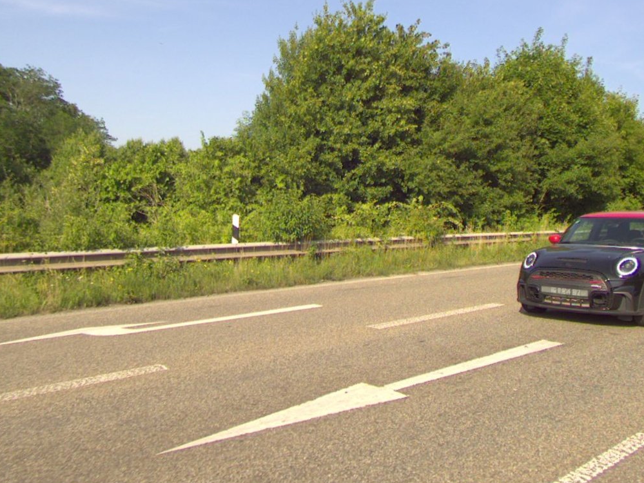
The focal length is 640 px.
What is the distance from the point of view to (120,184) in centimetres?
1866

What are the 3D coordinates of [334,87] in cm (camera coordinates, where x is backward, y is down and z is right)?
(-2117, -493, 39)

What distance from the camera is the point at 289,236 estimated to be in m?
13.2

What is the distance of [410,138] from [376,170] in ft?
5.81

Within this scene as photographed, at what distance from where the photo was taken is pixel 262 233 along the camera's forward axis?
1366 centimetres

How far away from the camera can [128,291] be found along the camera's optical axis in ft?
31.7

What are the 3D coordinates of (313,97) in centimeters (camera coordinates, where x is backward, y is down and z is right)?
(-1964, -431, -28)

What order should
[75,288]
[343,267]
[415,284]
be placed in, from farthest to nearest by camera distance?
[343,267] → [415,284] → [75,288]

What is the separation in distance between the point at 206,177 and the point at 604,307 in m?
11.2

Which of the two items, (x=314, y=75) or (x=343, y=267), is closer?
(x=343, y=267)

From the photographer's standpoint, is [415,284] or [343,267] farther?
[343,267]

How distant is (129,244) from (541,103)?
20.0 meters

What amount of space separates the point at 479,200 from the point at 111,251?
1400cm

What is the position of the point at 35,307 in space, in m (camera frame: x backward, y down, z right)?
(-8.68, 0.89, -3.99)

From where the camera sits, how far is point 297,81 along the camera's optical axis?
20170 millimetres

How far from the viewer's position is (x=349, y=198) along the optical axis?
20359 millimetres

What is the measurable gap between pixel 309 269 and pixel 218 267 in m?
2.14

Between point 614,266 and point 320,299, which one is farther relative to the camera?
point 320,299

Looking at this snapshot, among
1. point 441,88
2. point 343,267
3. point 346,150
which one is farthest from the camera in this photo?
point 441,88

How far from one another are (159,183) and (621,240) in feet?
43.6

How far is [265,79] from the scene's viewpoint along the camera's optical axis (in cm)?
2397

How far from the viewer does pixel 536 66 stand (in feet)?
90.0

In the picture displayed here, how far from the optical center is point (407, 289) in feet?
38.0
